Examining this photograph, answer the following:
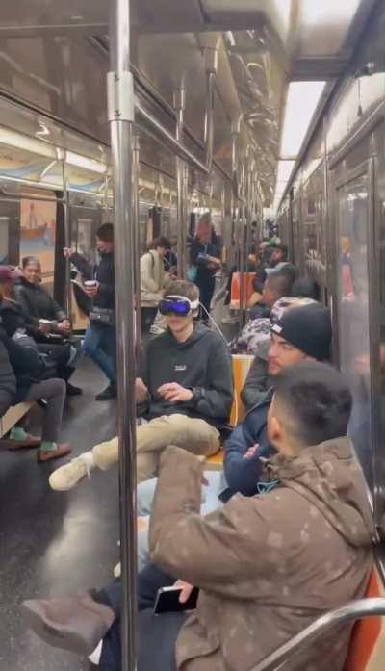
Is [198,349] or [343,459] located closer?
[343,459]

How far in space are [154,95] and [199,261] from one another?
4.04 metres

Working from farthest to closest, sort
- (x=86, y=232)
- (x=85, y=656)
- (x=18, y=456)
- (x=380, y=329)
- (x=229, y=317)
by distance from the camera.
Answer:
(x=229, y=317), (x=86, y=232), (x=18, y=456), (x=85, y=656), (x=380, y=329)

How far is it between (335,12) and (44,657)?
241 cm

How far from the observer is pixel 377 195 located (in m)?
1.75

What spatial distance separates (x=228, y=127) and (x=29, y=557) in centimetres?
409

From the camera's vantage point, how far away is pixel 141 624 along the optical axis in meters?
1.84

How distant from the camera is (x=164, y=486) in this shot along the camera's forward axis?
1.60 meters

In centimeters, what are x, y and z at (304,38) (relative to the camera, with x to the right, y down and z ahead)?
(36, -96, 216)

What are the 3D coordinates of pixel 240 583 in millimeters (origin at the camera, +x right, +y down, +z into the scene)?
(99, 515, 1384)

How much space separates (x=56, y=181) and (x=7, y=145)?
128cm

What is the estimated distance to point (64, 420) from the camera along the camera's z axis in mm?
5258

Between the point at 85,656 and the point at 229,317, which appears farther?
the point at 229,317

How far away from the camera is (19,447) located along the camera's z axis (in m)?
4.59

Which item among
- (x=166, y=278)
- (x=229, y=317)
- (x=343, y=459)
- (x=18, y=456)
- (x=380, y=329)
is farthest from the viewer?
(x=229, y=317)

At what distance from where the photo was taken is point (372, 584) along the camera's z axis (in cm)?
150

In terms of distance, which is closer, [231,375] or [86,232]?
[231,375]

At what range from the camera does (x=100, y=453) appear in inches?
104

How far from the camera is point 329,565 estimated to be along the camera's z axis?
138 cm

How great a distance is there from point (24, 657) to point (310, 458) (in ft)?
5.37

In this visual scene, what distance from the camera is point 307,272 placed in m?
5.81

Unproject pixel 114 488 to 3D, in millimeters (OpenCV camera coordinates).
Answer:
(-474, 925, 4031)

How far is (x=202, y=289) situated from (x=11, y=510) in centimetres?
492
